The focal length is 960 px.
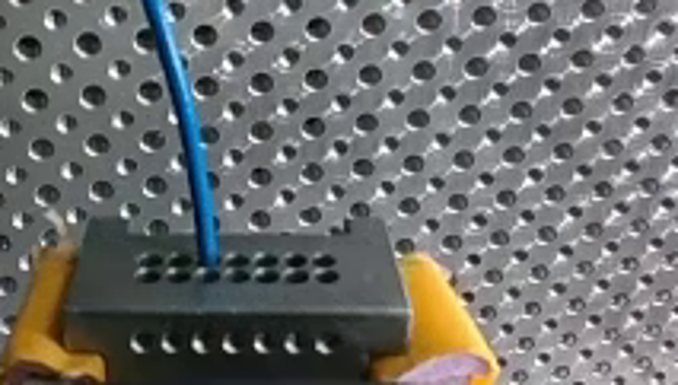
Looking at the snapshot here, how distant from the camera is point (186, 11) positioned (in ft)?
1.045

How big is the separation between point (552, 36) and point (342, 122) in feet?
0.269

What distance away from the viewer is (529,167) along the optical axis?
1.281ft

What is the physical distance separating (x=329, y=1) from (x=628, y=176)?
0.153 meters

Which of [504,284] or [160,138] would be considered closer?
[160,138]

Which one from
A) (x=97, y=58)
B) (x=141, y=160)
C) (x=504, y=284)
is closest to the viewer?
(x=97, y=58)

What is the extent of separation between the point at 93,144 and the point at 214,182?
48 millimetres

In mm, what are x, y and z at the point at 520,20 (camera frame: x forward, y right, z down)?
(352, 65, -62)

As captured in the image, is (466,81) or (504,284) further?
(504,284)

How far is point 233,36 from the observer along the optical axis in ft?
1.075

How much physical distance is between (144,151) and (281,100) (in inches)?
2.10

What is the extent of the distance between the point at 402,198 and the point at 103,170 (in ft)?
0.389

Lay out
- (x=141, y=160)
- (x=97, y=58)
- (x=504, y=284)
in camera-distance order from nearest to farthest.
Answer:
(x=97, y=58)
(x=141, y=160)
(x=504, y=284)

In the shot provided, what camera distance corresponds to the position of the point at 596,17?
0.359 metres

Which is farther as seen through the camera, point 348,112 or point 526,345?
point 526,345

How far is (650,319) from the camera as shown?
45.6 centimetres

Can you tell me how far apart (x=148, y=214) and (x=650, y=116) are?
0.199 metres

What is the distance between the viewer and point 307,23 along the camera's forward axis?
33.2 centimetres

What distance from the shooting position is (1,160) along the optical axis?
0.332 metres

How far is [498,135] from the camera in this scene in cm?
38.0

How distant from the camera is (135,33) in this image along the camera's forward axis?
1.042 ft

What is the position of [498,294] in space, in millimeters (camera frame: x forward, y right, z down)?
(425, 67, 43)

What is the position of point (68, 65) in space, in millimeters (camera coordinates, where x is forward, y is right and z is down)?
(319, -92, -44)
